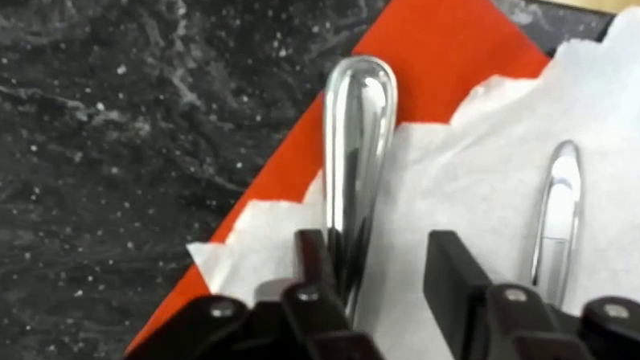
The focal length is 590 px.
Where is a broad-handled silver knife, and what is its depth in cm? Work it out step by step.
Position in the image: (358, 129)
Opposite edges: (360, 55), (360, 281)
Apparent size = 281 − 55 = 226 px
Actual size ≈ 6.6 cm
Distance from the camera = focal length × actual size / apparent size = 590 × 6.6 / 226 = 17.2 cm
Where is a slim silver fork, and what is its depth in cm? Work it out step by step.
Position in the image: (559, 201)
Opposite edges: (539, 220), (578, 225)
Apparent size = √((578 − 539)² + (225 − 220)²) = 39 px
Actual size ≈ 1.3 cm
Distance from the camera = focal length × actual size / apparent size = 590 × 1.3 / 39 = 19.7 cm
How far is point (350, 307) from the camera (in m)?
0.17
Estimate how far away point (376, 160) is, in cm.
17.0
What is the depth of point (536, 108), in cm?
18.3
